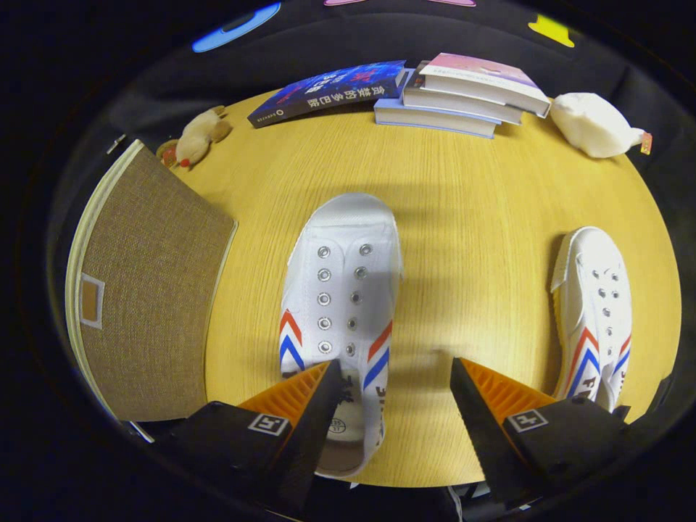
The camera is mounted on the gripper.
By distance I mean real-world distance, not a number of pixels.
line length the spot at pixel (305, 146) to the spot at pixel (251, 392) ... 0.342 metres
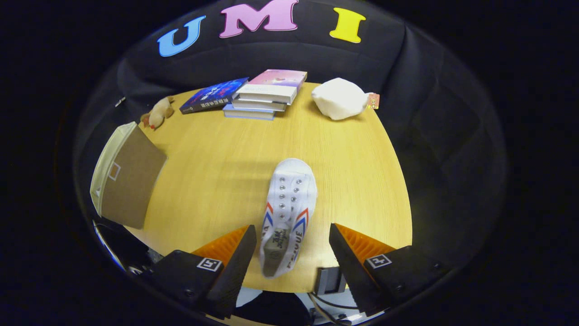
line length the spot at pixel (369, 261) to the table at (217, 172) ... 0.321 metres
